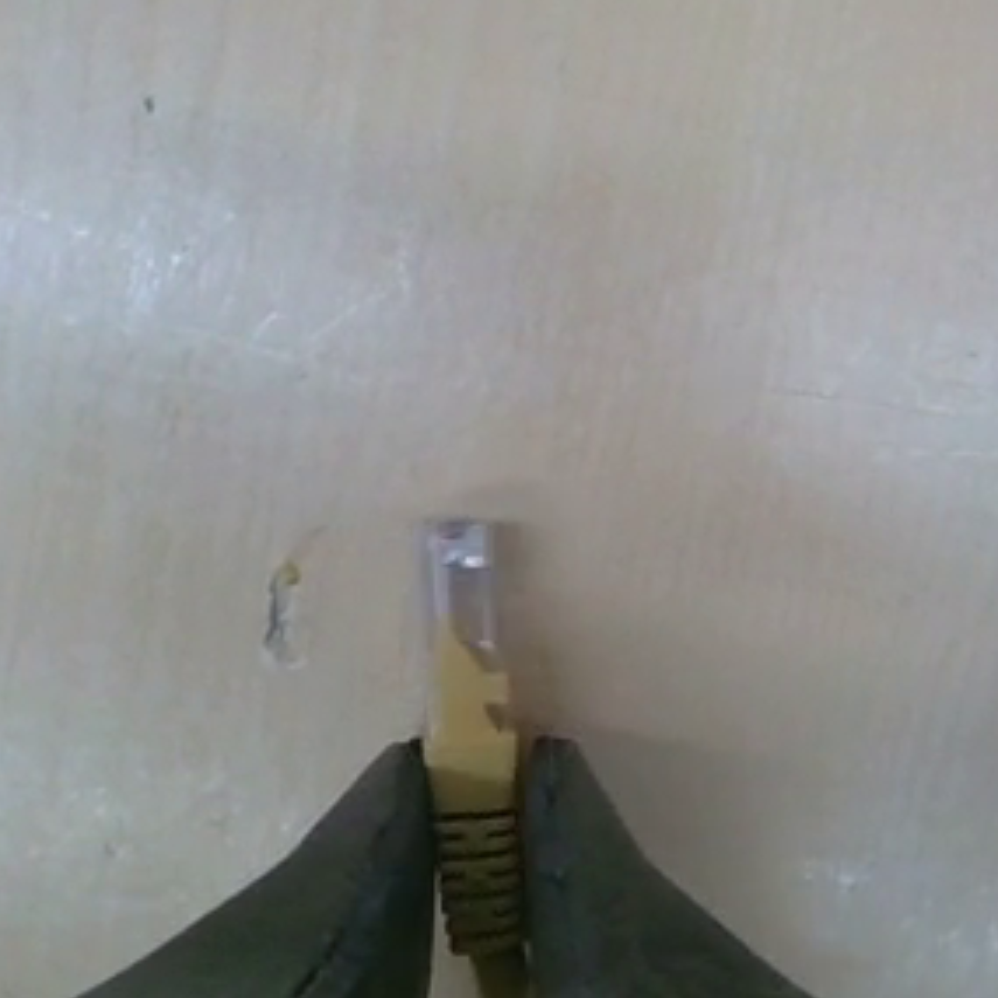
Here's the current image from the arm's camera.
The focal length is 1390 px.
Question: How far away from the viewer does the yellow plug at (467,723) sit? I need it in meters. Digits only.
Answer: 0.141

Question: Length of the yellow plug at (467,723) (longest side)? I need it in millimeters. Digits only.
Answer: 45

